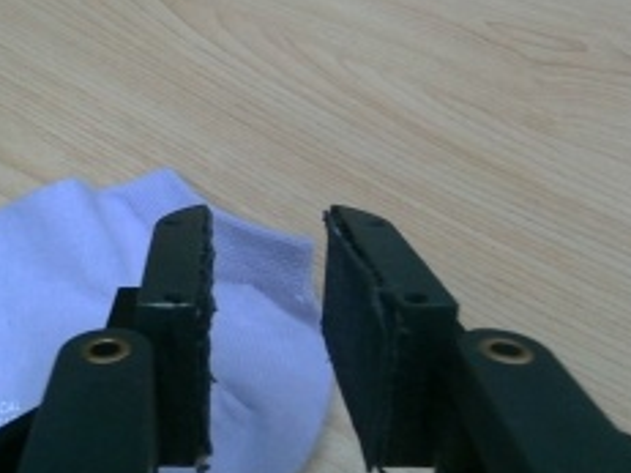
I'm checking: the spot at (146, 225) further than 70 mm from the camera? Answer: Yes.
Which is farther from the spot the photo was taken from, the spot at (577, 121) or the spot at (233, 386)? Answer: The spot at (577, 121).
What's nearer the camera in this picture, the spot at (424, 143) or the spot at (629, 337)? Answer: The spot at (629, 337).
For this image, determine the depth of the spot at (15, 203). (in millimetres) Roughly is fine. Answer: Approximately 173 mm.
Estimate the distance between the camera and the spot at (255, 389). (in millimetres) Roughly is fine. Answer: Approximately 151 mm.
